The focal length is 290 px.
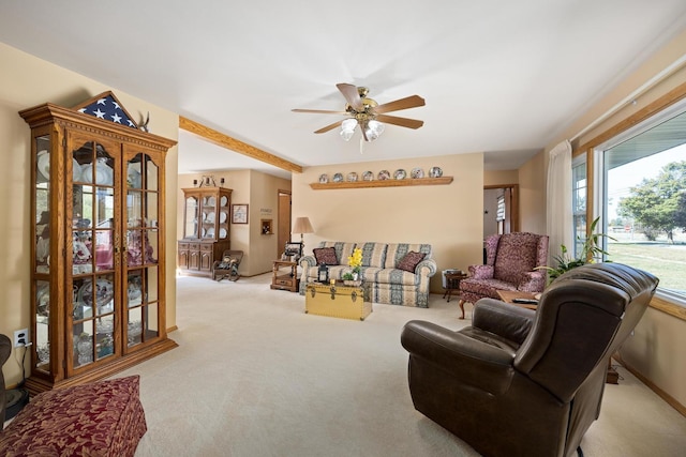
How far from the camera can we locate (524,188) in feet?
18.5

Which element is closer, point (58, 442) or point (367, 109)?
point (58, 442)

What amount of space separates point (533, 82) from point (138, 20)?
9.65 feet

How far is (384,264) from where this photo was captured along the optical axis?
193 inches

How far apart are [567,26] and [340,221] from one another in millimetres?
4412

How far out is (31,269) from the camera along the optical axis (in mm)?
2107

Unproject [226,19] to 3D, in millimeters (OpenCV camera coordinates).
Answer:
(-694, -1247, 1711)

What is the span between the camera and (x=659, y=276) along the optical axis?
221 centimetres

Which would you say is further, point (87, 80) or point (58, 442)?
point (87, 80)

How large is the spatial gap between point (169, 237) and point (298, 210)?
3124 mm

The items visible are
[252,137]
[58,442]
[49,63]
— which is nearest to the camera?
[58,442]

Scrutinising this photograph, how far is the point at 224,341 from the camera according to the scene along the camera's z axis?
9.47 ft

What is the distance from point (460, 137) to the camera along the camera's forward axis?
3.99 m

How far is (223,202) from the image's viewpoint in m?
6.56

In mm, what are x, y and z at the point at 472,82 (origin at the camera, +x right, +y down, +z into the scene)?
(1103, -1245, 2449)

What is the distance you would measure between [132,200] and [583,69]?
12.7 ft

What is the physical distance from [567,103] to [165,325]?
4.56 meters

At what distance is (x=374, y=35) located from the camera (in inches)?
72.2

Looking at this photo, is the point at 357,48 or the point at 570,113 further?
the point at 570,113

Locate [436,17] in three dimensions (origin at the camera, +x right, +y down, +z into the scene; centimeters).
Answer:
(55, -123, 167)

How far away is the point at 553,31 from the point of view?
1.79m

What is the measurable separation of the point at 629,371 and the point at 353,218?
4.19 meters

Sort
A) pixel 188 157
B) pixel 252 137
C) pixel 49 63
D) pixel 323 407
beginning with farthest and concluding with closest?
pixel 188 157 → pixel 252 137 → pixel 49 63 → pixel 323 407
